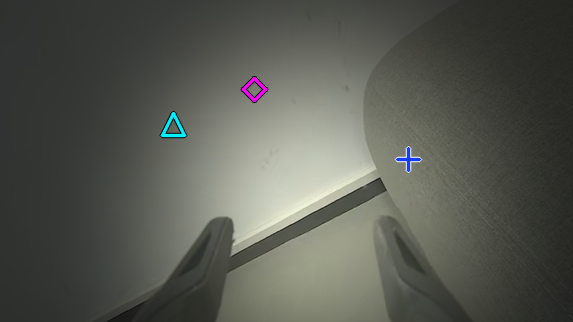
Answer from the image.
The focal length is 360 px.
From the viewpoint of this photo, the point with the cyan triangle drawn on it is 25 in away.
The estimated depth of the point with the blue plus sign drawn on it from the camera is 13 in.
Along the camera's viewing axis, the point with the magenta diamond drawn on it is 25 in out.
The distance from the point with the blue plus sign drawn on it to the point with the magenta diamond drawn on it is 14 in.
